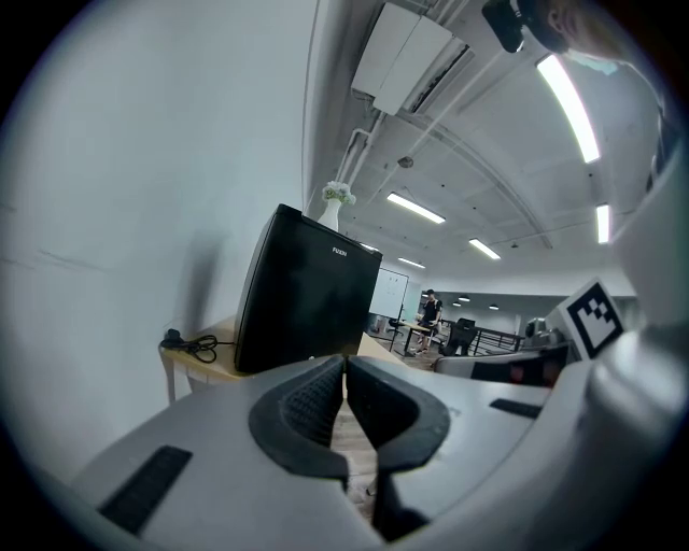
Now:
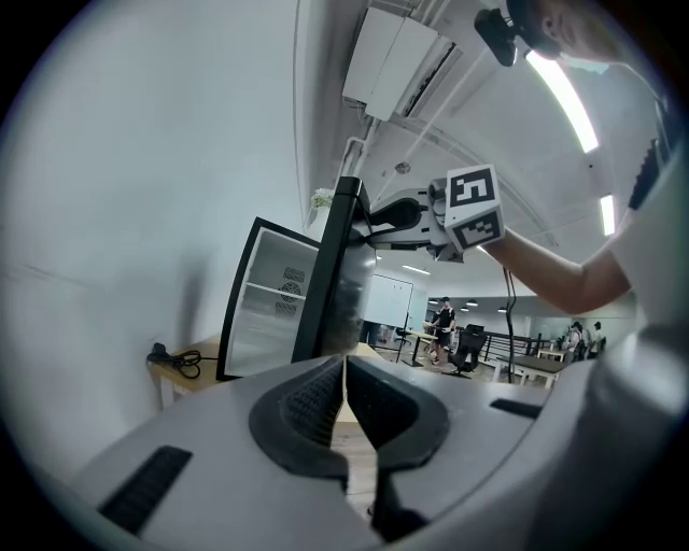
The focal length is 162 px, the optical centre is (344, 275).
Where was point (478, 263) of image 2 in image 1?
[472, 259]
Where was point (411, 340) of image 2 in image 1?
[404, 331]
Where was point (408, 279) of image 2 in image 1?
[404, 272]
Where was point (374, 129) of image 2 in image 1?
[380, 122]
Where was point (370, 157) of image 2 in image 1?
[374, 149]
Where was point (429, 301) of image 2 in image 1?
[421, 295]
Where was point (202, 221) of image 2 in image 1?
[217, 207]
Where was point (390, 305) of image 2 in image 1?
[385, 296]
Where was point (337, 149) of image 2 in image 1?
[341, 139]
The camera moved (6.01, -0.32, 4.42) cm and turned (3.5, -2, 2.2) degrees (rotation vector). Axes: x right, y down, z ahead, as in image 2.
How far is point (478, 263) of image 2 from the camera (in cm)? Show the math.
Match in image 1: (472, 259)
Lens distortion: too large to triangulate
Estimated depth ≈ 442.4 cm
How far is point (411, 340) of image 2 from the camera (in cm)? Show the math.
Match in image 1: (404, 331)
Lens distortion: small
Corrected for the turn = (404, 331) rotated by (-3.5, 2, -2.2) degrees = (414, 341)
Disparity in x = 414 - 411 = 3 px, too small to triangulate
Estimated depth ≈ 493.5 cm
